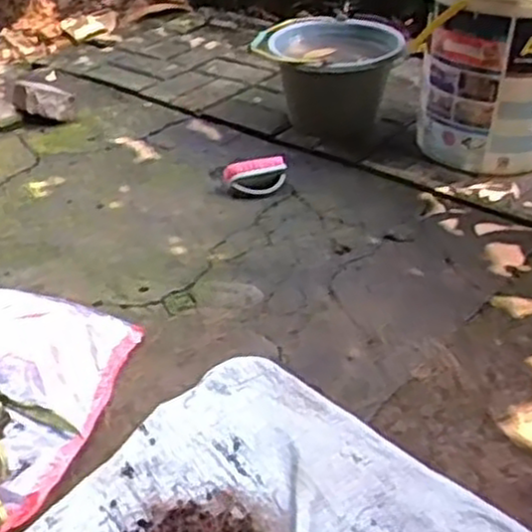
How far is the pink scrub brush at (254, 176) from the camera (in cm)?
150.4
